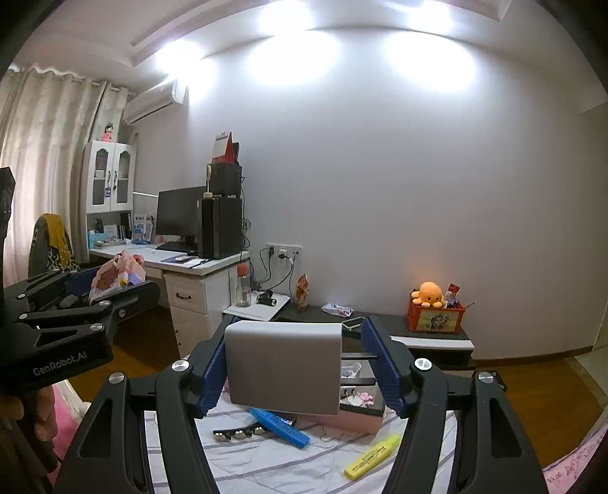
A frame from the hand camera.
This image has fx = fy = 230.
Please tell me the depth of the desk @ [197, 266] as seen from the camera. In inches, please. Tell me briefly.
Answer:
In this image, the depth of the desk @ [197, 266] is roughly 45.4 in.
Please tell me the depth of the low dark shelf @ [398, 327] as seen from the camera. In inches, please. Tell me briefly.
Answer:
In this image, the depth of the low dark shelf @ [398, 327] is roughly 48.7 in.
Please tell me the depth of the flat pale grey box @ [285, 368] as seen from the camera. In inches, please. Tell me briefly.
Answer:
In this image, the depth of the flat pale grey box @ [285, 368] is roughly 3.4 in.
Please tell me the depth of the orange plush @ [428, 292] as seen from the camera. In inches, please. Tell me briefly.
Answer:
In this image, the depth of the orange plush @ [428, 292] is roughly 45.3 in.
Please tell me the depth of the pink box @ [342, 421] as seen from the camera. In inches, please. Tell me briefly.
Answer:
In this image, the depth of the pink box @ [342, 421] is roughly 11.5 in.
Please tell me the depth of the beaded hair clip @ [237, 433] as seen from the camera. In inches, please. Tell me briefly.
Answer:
In this image, the depth of the beaded hair clip @ [237, 433] is roughly 10.4 in.
